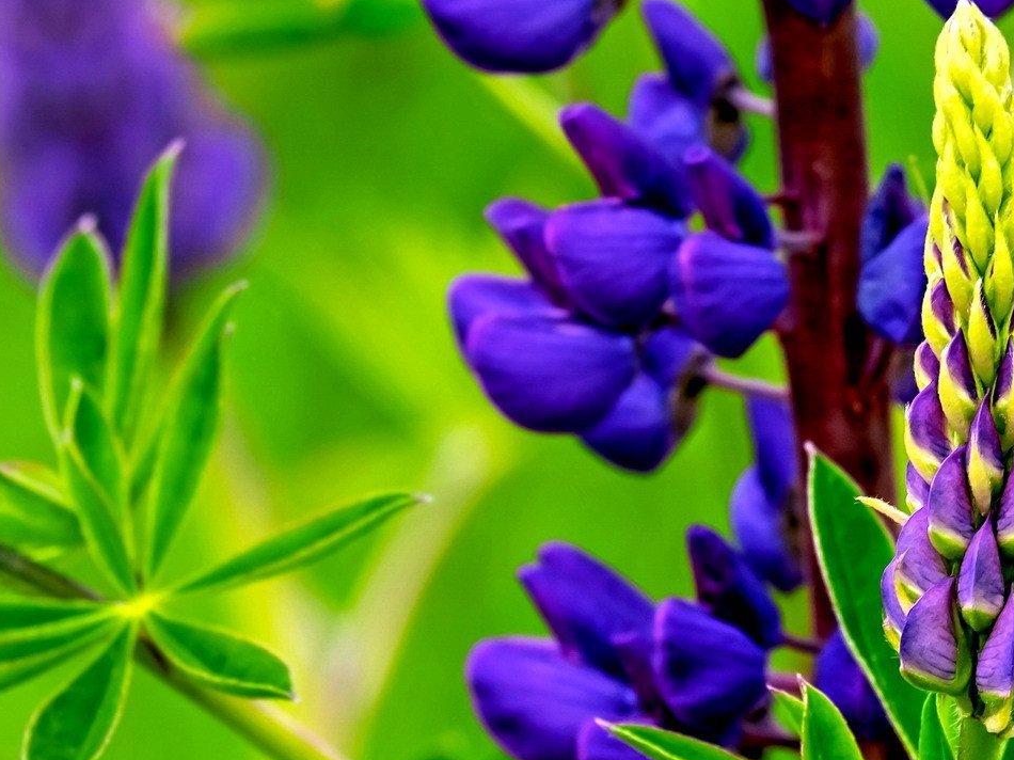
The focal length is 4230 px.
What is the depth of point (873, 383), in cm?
34.0
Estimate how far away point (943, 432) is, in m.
0.295
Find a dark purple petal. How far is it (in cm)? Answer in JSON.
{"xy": [518, 6], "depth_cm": 34.4}
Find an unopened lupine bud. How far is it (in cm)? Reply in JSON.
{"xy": [987, 416], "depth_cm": 29.3}
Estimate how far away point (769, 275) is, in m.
0.331
